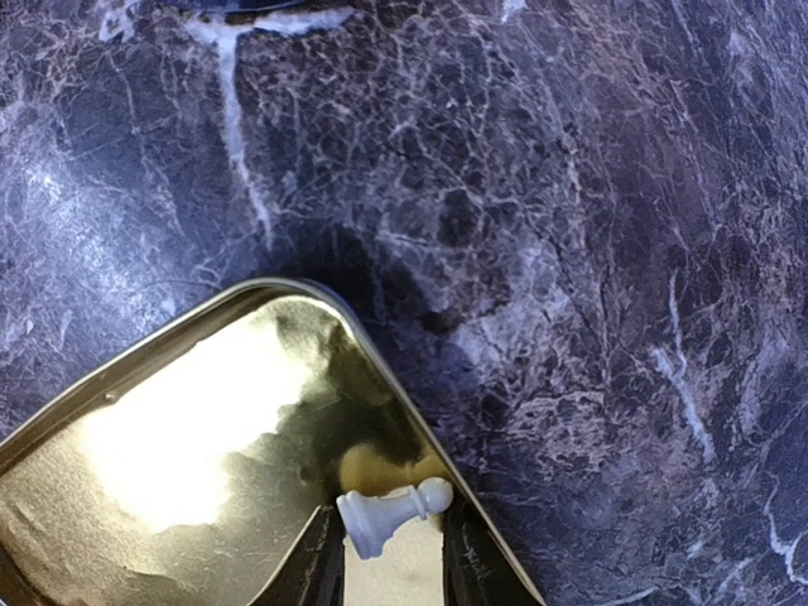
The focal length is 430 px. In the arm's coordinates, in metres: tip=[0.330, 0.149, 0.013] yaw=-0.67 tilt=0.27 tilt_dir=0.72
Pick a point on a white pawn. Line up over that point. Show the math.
White pawn: at (371, 518)
Going straight down, the gripper lands at: (394, 523)
Error right in the image ≈ -0.006 m
Error up in the image ≈ 0.007 m
Image right, in the arm's axes = (cos(yaw), sin(yaw)) = (cos(-0.67), sin(-0.67)) = (0.784, -0.621)
Image up, in the arm's axes = (-sin(yaw), cos(yaw)) = (0.621, 0.784)
Move = error right * image right + error up * image up = -0.006 * (0.784, -0.621) + 0.007 * (0.621, 0.784) = (0.000, 0.009) m
Target = tip + move = (0.330, 0.149) + (0.000, 0.009) = (0.330, 0.158) m
Distance to move = sqrt(0.000^2 + 0.009^2) = 0.009 m
Already lined up (within 0.02 m)? 0.009 < 0.02, so yes
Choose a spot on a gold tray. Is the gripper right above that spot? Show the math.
Gold tray: at (169, 480)
Going straight down, the gripper lands at: (394, 523)
Error right in the image ≈ -0.054 m
Error up in the image ≈ 0.011 m
Image right, in the arm's axes = (cos(yaw), sin(yaw)) = (cos(-0.67), sin(-0.67)) = (0.784, -0.621)
Image up, in the arm's axes = (-sin(yaw), cos(yaw)) = (0.621, 0.784)
Move = error right * image right + error up * image up = -0.054 * (0.784, -0.621) + 0.011 * (0.621, 0.784) = (-0.036, 0.042) m
Target = tip + move = (0.330, 0.149) + (-0.036, 0.042) = (0.294, 0.191) m
Distance to move = sqrt((-0.036)^2 + 0.042^2) = 0.055 m
Lined up (within 0.02 m)? 0.055 >= 0.02, so no
